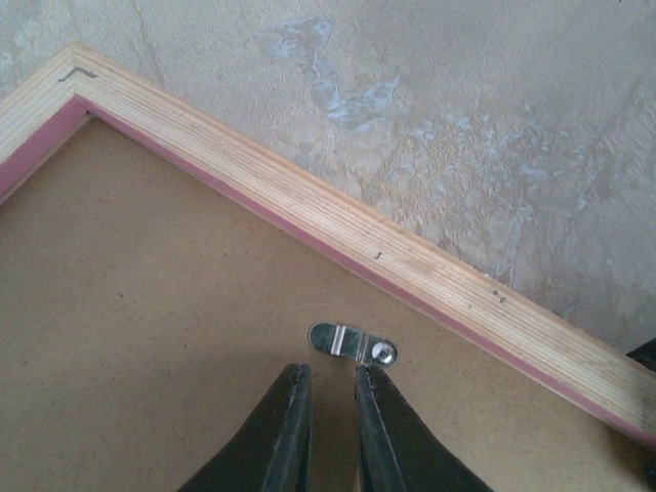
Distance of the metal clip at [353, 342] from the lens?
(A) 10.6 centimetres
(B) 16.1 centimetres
A
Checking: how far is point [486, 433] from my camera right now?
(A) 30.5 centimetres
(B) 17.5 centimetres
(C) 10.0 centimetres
C
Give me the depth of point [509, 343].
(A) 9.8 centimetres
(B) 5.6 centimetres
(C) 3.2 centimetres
A
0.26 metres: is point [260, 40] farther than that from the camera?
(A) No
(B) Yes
A
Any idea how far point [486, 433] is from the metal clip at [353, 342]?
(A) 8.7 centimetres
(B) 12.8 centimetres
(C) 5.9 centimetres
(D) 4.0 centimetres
D
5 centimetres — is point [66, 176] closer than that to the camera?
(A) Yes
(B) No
B
